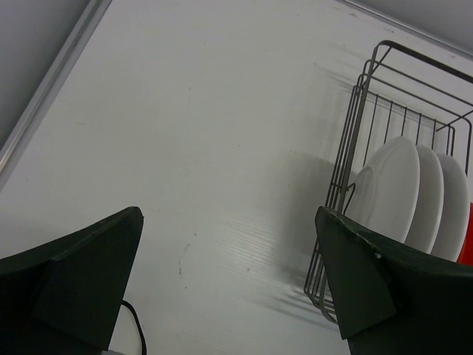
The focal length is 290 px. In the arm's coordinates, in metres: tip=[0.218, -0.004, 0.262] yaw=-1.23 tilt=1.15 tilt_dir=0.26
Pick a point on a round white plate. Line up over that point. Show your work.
Round white plate: at (381, 205)
Where the gripper would land: (202, 240)
Offset right in the image ≈ 0.178 m
Offset up in the image ≈ 0.029 m
Image right, in the arm's axes = (cos(yaw), sin(yaw)) = (cos(-1.23), sin(-1.23)) = (0.334, -0.942)
Image up, in the arm's axes = (-sin(yaw), cos(yaw)) = (0.942, 0.334)
Move = offset right × image right + offset up × image up = 0.178 × (0.334, -0.942) + 0.029 × (0.942, 0.334) = (0.087, -0.158) m
Target = tip + move = (0.218, -0.004) + (0.087, -0.158) = (0.305, -0.162) m
Length of the move = √(0.087² + (-0.158)²) = 0.180 m
Lined up already (within 0.02 m)? 0.180 ≥ 0.02, so no
